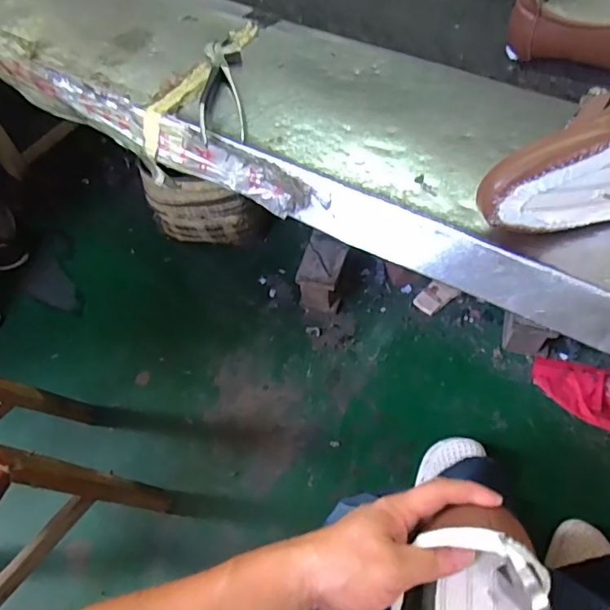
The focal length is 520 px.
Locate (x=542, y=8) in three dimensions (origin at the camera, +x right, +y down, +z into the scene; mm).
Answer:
(273, -340, 591)

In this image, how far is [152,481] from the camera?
103.9cm

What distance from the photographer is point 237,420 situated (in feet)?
3.60

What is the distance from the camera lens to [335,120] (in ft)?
1.82

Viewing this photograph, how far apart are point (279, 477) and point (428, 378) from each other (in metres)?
0.39

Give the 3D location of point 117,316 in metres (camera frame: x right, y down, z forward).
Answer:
(-0.456, 0.027, 1.257)

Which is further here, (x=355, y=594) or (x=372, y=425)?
(x=372, y=425)

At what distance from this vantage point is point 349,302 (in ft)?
4.09

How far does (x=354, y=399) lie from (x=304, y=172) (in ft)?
2.29

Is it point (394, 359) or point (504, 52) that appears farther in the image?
point (394, 359)

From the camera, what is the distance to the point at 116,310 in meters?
1.27

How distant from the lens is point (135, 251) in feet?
4.60

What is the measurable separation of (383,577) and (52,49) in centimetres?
71.8

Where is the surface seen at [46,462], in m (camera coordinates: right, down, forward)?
(-0.357, 0.217, 0.710)

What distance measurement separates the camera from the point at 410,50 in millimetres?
672

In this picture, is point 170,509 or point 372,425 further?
point 372,425

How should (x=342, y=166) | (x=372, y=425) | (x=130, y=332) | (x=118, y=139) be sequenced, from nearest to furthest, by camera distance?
(x=342, y=166)
(x=118, y=139)
(x=372, y=425)
(x=130, y=332)

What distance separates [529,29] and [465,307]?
2.321 ft

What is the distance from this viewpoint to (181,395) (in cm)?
112.6

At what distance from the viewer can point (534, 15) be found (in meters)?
0.60

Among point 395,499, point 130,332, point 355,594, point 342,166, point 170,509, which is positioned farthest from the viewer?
point 130,332

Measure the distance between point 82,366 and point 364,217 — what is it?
0.91m

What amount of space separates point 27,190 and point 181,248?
462 millimetres
